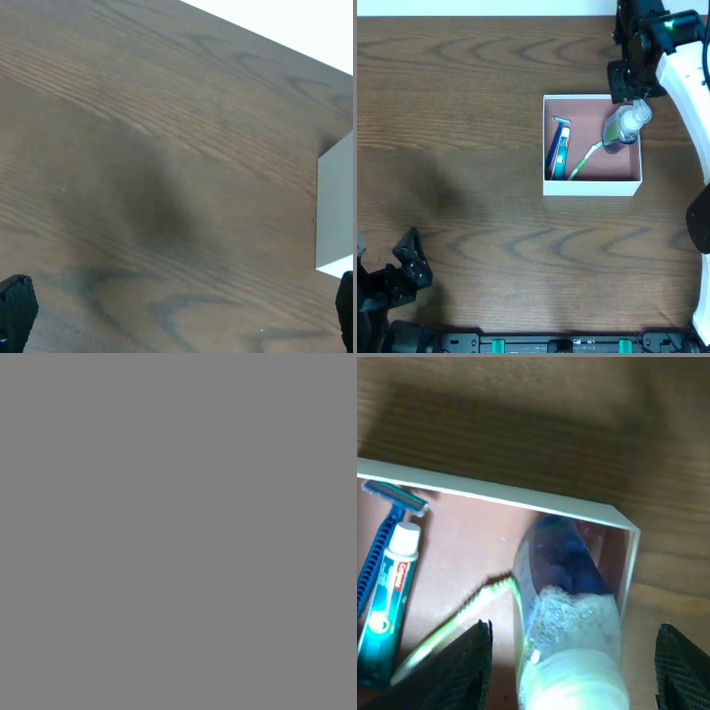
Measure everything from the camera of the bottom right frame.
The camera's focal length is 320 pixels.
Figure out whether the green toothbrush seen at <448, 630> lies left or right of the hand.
Left.
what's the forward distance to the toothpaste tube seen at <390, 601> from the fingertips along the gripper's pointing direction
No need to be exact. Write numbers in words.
One hundred six millimetres.
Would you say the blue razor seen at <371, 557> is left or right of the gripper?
Left.
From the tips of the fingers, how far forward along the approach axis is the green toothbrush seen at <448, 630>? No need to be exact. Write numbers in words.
One hundred seventeen millimetres.
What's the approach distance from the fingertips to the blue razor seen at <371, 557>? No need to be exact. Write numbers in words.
One hundred twenty-three millimetres.
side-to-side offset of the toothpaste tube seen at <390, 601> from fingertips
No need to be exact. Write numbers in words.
Left: one hundred twenty-six millimetres.
